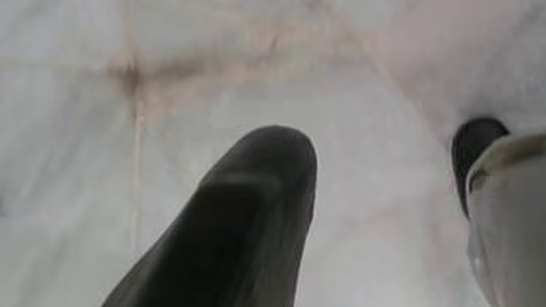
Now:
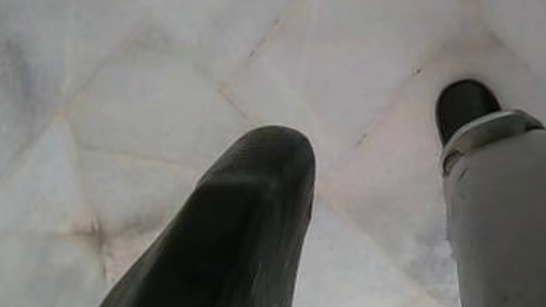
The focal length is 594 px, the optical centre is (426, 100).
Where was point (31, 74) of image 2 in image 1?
out of view
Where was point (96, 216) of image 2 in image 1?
[134, 55]
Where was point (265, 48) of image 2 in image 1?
out of view
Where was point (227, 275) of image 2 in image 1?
on the gripper
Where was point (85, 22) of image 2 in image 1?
out of view
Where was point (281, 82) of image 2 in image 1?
out of view
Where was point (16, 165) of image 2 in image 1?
out of view
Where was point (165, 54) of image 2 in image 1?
out of view
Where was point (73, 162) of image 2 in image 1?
out of view
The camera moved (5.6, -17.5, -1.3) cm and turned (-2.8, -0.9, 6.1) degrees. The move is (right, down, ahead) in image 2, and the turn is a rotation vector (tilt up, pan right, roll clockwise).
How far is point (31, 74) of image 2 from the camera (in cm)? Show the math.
Same point in image 1: out of view, so can't triangulate
Estimated depth ≈ 64.3 cm
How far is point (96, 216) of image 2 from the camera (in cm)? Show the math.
Same point in image 1: (134, 55)
Lens distortion: small
Corrected for the turn = (134, 55) rotated by (2.8, 0.9, -6.1) degrees = (140, 57)
Disparity in y = 57 − 216 = -159 px
Pixels from centre = 57 − 100 = -43 px
Depth = (focal length × move down − pixels from centre × move ahead) ÷ disparity = (594 × (-17.5) − (-43) × (-1.3)) ÷ (-159) = (-10395 − 55.9) ÷ (-159) = -10450.9 ÷ (-159) = 65.7 cm
